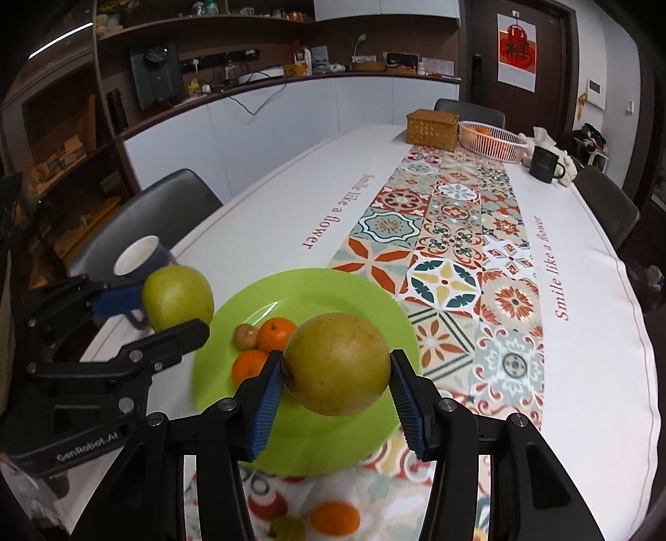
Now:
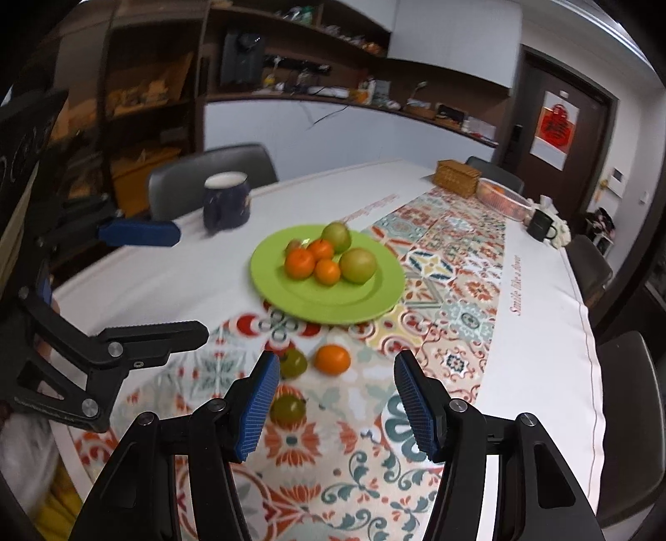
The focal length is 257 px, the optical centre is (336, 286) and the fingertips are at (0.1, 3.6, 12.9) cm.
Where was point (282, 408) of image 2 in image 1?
out of view
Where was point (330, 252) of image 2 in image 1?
[290, 340]
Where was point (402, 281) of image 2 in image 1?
[412, 335]
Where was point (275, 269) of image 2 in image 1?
[225, 381]
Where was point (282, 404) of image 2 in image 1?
out of view
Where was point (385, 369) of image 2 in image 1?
[409, 501]
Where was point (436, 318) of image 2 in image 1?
[470, 384]
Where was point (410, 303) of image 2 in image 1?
[430, 372]
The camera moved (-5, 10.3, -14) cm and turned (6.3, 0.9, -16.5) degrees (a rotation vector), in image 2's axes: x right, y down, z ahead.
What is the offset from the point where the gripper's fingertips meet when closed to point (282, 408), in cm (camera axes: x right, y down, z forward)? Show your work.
In image 1: out of view, so can't triangulate
Depth ≈ 19.8 cm
Right of the camera ≈ -4.6 cm
Down from the camera ≈ 10.4 cm
From the fingertips = (right, down, depth) - fingertips = (-4.6, 10.4, 19.8) - (0.1, 3.6, 12.9) = (-4.7, 6.8, 6.9) cm
Between the fingers? no
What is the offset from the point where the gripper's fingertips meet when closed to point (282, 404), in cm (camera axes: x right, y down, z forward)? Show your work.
In image 1: out of view, so can't triangulate
Depth ≈ 20.0 cm
Right of the camera ≈ -4.6 cm
Down from the camera ≈ 10.1 cm
From the fingertips = (right, down, depth) - fingertips = (-4.6, 10.1, 20.0) - (0.1, 3.6, 12.9) = (-4.7, 6.5, 7.1) cm
Between the fingers? no
